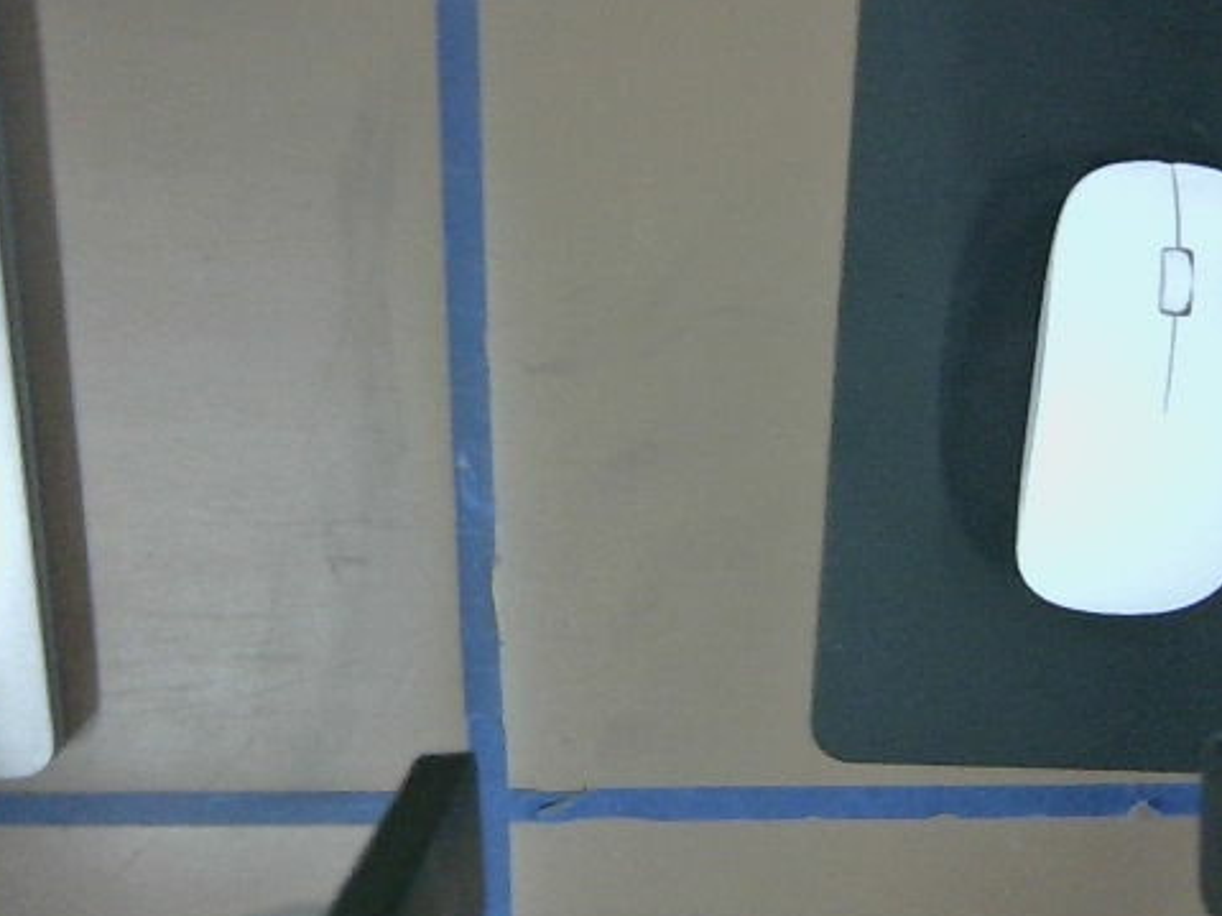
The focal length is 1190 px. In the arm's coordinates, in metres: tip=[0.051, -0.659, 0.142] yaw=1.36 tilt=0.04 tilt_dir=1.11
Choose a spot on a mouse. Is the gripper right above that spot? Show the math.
Mouse: at (1156, 386)
Spot straight below the gripper: (773, 502)
Gap right in the image ≈ 0.088 m
Gap up in the image ≈ 0.031 m
Image right, in the arm's axes = (cos(yaw), sin(yaw)) = (cos(1.36), sin(1.36)) = (0.209, 0.978)
Image up, in the arm's axes = (-sin(yaw), cos(yaw)) = (-0.978, 0.209)
Move = gap right * image right + gap up * image up = 0.088 * (0.209, 0.978) + 0.031 * (-0.978, 0.209) = (-0.012, 0.093) m
Goal = tip + move = (0.051, -0.659) + (-0.012, 0.093) = (0.039, -0.566) m
Distance to move = sqrt((-0.012)^2 + 0.093^2) = 0.094 m
Lined up (within 0.02 m)? 0.094 >= 0.02, so no
